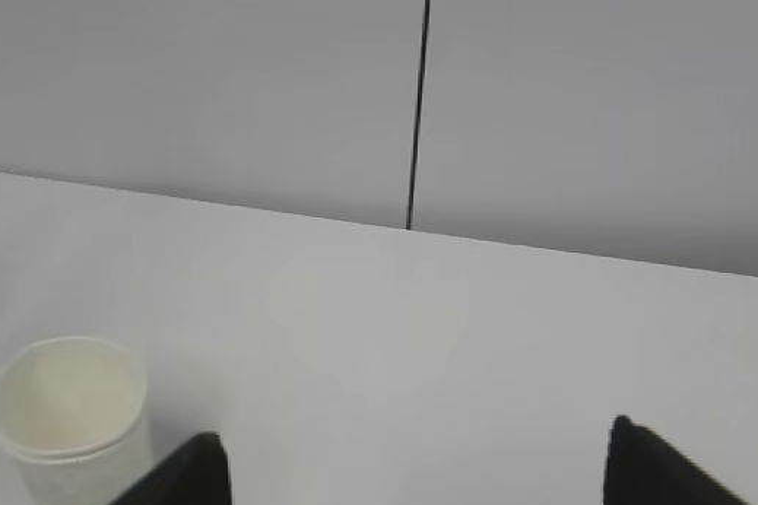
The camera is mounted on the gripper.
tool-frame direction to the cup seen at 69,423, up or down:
down
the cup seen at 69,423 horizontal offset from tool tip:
left by 17.3 cm
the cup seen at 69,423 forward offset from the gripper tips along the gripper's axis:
21.6 cm
